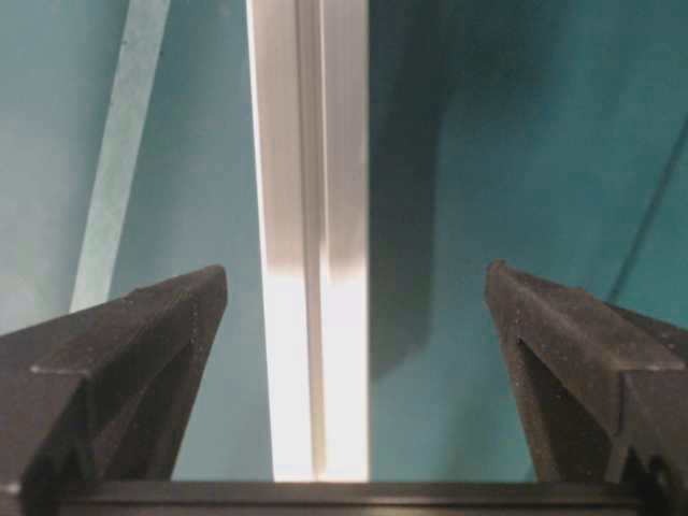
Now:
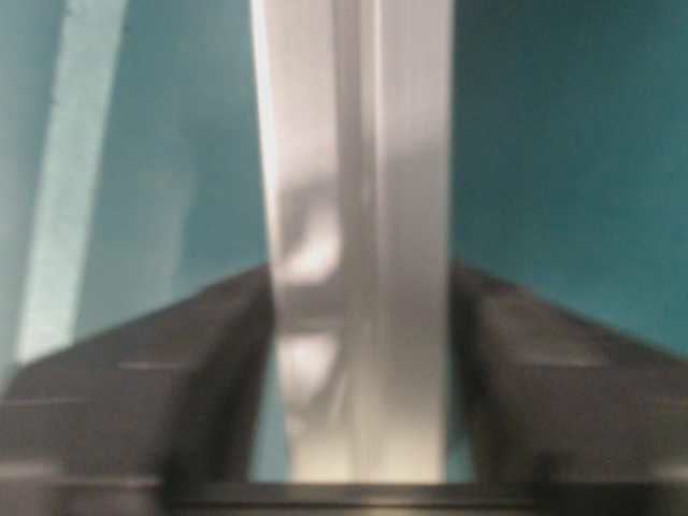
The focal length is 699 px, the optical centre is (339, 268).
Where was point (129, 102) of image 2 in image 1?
[163, 105]
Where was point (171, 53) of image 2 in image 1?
[193, 71]
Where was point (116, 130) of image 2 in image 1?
[153, 125]
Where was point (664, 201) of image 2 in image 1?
[548, 185]
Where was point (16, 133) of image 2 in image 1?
[83, 125]
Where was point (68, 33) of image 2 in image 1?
[122, 56]
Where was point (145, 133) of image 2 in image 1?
[173, 127]
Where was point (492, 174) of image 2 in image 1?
[421, 162]
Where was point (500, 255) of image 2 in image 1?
[428, 222]
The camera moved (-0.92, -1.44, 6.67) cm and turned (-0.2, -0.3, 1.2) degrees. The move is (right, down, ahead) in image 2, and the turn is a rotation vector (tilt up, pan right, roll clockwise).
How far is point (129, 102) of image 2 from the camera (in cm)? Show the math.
Same point in image 1: (163, 105)
Lens distortion: small
With the camera's turn undone = (163, 105) rotated by (0.2, 0.3, -1.2) degrees = (163, 106)
Shift in x = 163 - 129 = 34 px
Pixels from centre = 163 - 339 = -176 px
Depth = (focal length * move right - pixels from centre * move ahead) / shift = (699 * (-0.92) - (-176) * 6.67) / 34 = (-643.08 - (-1173.92)) / 34 = 530.84 / 34 = 15.6 cm
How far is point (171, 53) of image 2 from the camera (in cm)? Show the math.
Same point in image 1: (193, 71)
Lens distortion: small
With the camera's turn undone = (193, 71) rotated by (0.2, 0.3, -1.2) degrees = (193, 72)
Shift in x = 193 - 171 = 22 px
Pixels from centre = 193 - 339 = -146 px
Depth = (focal length * move right - pixels from centre * move ahead) / shift = (699 * (-0.92) - (-146) * 6.67) / 22 = (-643.08 - (-973.82)) / 22 = 330.74 / 22 = 15.0 cm
